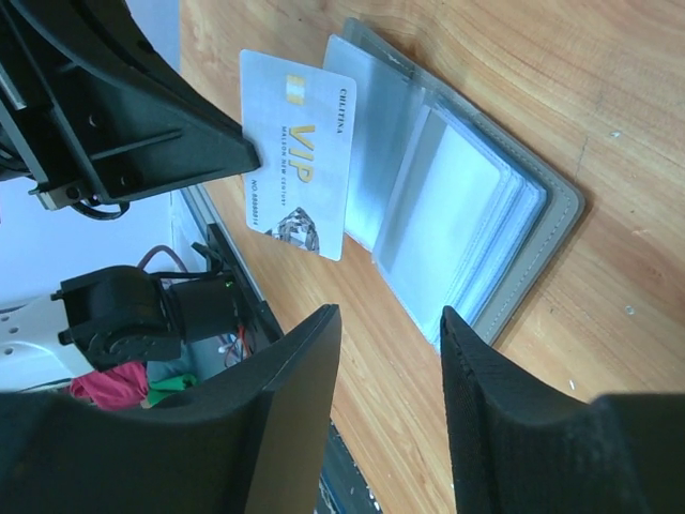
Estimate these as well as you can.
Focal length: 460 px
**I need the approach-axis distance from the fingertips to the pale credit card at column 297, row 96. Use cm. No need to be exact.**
roughly 9 centimeters

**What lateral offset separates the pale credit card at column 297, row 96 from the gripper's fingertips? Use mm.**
left: 38 millimeters

